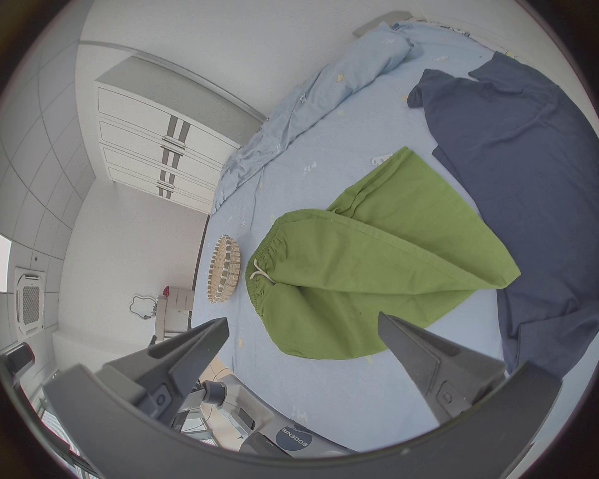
- Given 550 millimeters, is the point at (369, 256) nearer the camera than that? Return a boolean.
= true
- Please determine how far apart the point at (306, 345) and the point at (182, 140) are. In mm, please.
= 1704
- I need the depth offset of the point at (207, 262) relative to the point at (358, 142), please. In mm, please.
= 675
- How far is the point at (306, 345) from where the picture was taken? In mm, please.
= 264
- From where the camera is, is the point at (182, 140) the more distant one compared to the point at (202, 176)? Return a boolean.
= false
- Report the depth value at the point at (372, 128). In mm, please.
= 325
